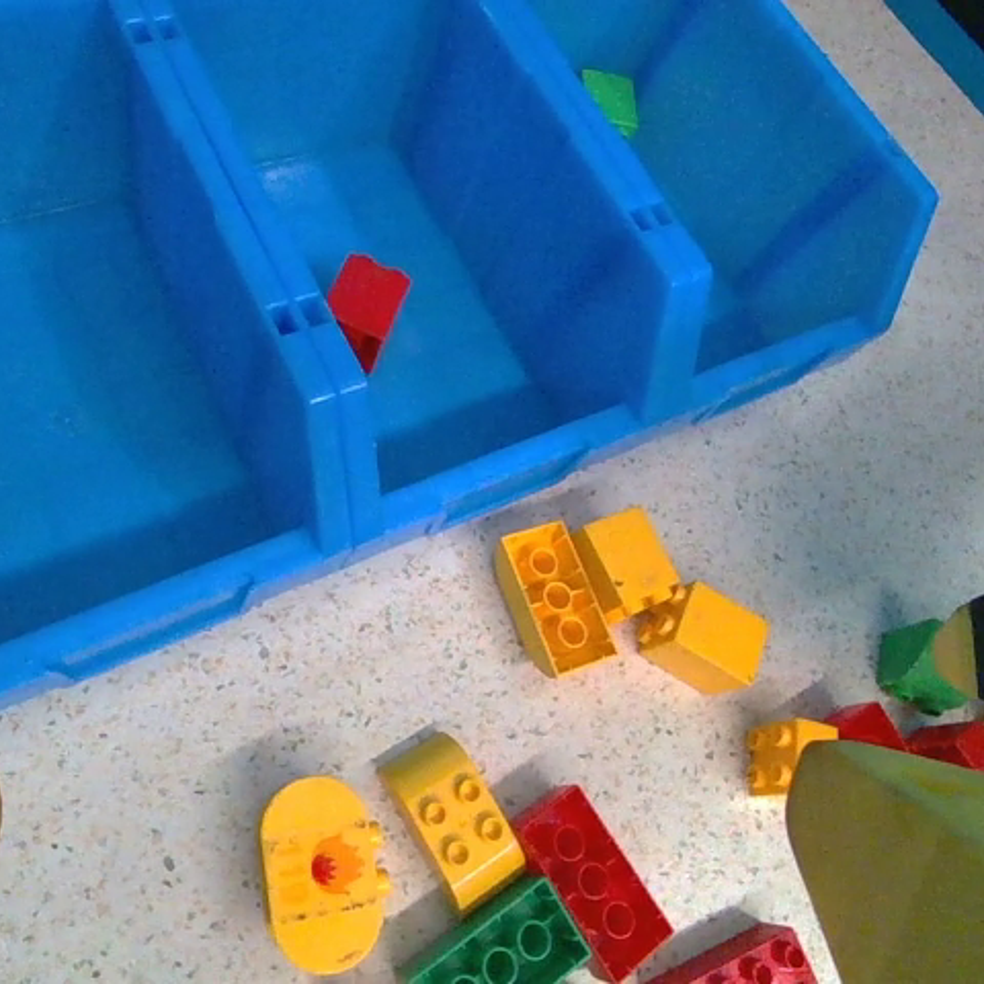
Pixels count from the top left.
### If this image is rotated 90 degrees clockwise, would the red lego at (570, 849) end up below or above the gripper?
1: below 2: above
1

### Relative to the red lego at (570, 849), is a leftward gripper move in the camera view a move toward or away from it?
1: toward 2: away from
2

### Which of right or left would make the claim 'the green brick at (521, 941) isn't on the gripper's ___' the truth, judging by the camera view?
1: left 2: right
1

